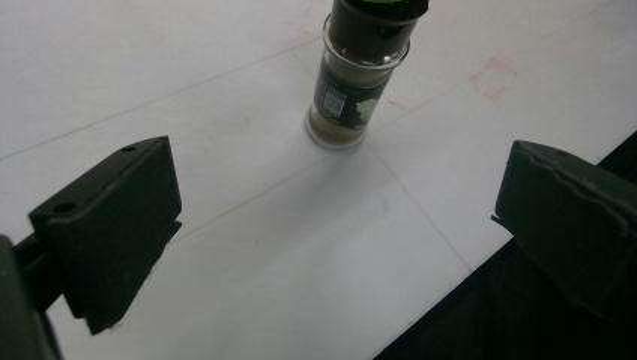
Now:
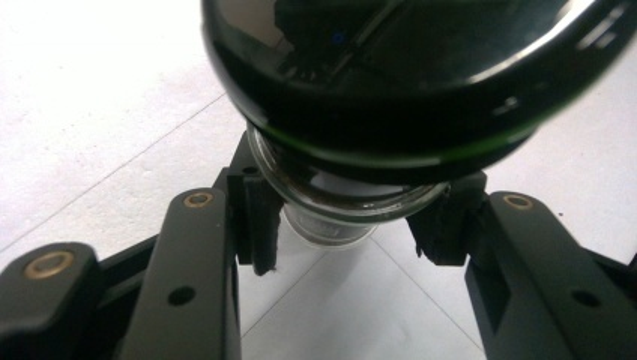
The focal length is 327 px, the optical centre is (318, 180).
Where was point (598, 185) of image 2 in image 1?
hidden
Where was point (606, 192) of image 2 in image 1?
hidden
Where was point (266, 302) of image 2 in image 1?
[295, 168]
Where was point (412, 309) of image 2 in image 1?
[392, 195]
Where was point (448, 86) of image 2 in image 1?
out of view
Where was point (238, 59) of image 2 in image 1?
out of view
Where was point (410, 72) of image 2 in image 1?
out of view
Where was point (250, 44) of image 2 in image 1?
out of view
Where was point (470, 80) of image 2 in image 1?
out of view
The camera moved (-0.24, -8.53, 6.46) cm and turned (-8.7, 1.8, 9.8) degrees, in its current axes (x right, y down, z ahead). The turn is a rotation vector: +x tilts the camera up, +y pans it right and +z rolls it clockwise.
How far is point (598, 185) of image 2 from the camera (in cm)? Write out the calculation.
In image 1: hidden, so can't triangulate
Estimated depth ≈ 17.1 cm
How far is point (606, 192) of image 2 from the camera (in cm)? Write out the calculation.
In image 1: hidden, so can't triangulate
Estimated depth ≈ 17.1 cm
